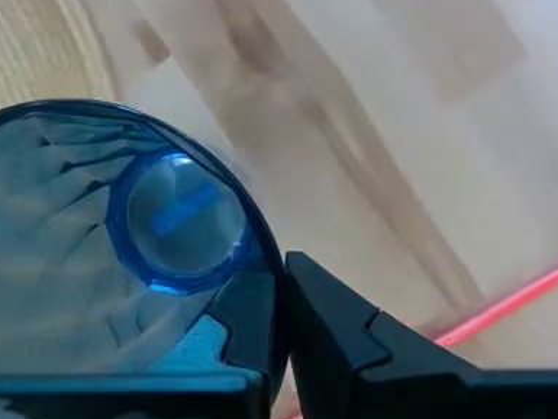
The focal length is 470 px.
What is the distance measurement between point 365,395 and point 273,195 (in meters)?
0.165

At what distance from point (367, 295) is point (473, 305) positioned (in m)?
0.049

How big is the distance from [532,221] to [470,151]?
0.141 ft

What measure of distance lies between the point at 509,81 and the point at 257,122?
114mm

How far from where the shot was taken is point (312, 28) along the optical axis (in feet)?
0.705

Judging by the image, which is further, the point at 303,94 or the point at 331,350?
the point at 303,94

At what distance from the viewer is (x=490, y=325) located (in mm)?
229

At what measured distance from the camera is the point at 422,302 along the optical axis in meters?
0.229

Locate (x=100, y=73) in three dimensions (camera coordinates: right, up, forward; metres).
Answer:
(-0.083, 0.063, 0.211)

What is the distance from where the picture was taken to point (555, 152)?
0.724 ft

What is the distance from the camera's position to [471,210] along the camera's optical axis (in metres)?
0.224

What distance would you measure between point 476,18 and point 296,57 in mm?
81

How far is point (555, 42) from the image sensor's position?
0.215m

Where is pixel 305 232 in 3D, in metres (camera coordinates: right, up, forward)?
(0.012, -0.011, 0.225)

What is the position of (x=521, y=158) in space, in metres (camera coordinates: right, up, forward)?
(0.109, 0.023, 0.221)

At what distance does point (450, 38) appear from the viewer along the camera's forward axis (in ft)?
0.706

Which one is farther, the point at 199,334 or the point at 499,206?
the point at 499,206

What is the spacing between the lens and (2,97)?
215 millimetres

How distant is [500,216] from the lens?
0.224m

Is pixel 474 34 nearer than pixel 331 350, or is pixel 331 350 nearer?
pixel 331 350
